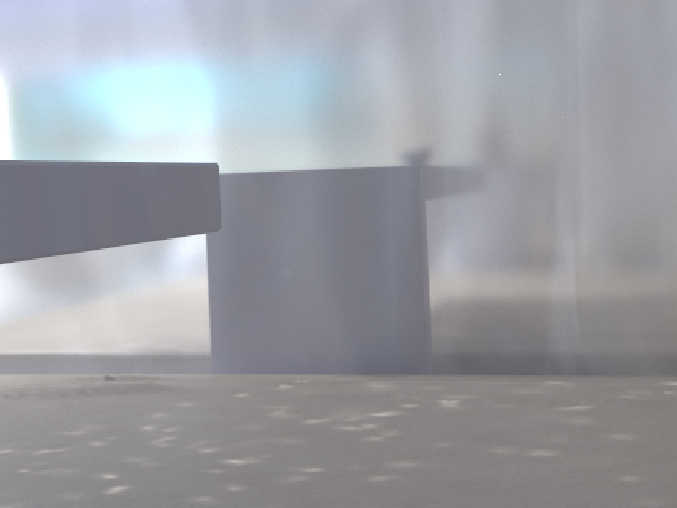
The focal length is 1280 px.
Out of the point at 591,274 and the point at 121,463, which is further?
the point at 591,274

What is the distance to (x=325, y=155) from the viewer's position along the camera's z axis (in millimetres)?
2317

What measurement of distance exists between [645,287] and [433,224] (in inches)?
15.0

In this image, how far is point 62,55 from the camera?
2.43 meters

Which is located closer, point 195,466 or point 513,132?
point 195,466

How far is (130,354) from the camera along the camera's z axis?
241cm

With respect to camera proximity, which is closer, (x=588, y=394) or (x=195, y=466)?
(x=195, y=466)

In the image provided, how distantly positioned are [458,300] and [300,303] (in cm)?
29

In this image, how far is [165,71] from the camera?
239 cm

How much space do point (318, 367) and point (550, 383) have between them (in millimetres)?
500

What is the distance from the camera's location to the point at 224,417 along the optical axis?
5.93 ft

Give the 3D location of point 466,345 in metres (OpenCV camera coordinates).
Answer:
(0.23, 0.16, 2.32)

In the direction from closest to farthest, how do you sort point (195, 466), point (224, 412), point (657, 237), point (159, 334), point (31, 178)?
point (31, 178) < point (195, 466) < point (224, 412) < point (657, 237) < point (159, 334)

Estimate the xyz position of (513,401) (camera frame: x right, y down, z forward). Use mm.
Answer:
(244, 206, 1828)

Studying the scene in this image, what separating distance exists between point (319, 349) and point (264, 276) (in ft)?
0.55

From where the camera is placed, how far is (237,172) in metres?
2.34

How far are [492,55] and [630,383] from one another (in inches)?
24.2

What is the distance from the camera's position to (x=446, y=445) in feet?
5.21

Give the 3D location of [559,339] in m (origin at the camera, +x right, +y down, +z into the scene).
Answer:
(0.38, 0.15, 2.24)

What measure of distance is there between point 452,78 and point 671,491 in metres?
1.09

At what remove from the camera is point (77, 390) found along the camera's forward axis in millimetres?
1983

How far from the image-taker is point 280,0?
232 centimetres

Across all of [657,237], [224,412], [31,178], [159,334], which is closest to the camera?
[31,178]
